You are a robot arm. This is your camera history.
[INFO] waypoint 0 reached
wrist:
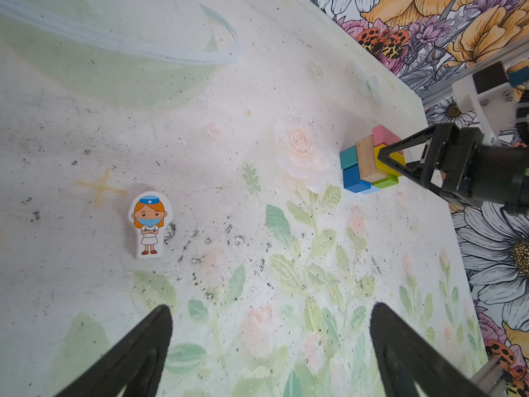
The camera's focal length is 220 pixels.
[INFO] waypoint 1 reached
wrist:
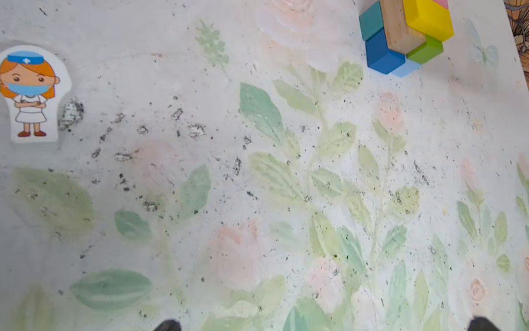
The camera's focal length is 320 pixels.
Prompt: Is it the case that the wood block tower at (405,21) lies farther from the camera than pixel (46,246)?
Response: yes

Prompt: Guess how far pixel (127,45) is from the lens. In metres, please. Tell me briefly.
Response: Estimated at 0.235 meters.

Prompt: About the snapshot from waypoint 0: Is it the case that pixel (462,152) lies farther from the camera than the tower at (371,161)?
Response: no

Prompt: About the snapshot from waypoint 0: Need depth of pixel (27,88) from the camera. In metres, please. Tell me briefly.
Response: Depth: 0.170 meters.

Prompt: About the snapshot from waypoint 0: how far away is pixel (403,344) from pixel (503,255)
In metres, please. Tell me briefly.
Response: 0.776 meters or so.

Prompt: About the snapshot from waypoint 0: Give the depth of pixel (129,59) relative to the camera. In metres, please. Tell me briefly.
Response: Looks like 0.216 meters.

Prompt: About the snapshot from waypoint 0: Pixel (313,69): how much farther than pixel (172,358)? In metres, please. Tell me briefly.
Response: 0.208 meters behind.

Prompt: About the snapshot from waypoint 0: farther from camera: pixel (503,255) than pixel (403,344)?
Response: yes

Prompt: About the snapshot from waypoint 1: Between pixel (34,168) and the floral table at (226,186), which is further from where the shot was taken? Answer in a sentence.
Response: I'd go with the floral table at (226,186).

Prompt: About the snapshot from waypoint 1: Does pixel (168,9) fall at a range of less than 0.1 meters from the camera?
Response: no

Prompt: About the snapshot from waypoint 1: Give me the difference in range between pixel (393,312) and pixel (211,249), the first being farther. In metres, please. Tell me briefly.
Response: 0.056 meters farther.

